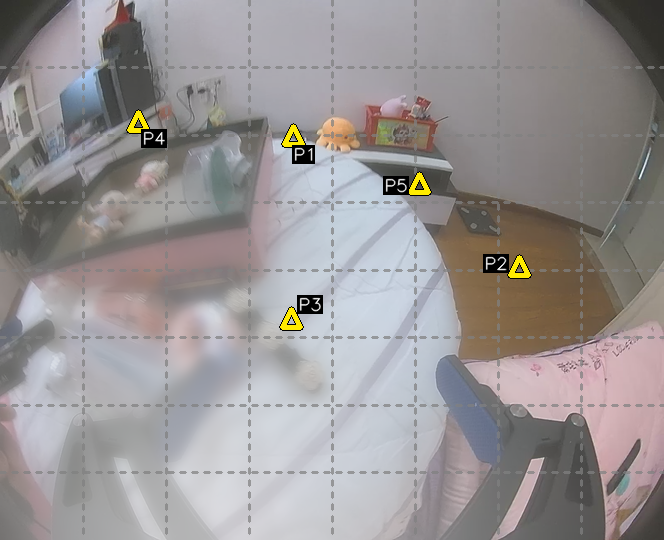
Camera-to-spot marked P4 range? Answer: Close to 81.2 centimeters.
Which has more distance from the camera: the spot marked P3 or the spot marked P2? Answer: Farther: the spot marked P2
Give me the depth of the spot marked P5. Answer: Roughly 109.2 centimeters.
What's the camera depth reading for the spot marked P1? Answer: Somewhere near 113.8 centimeters.
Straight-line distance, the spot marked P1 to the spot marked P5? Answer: Just about 64.7 centimeters.
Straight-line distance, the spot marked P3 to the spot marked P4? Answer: roughly 134.7 centimeters
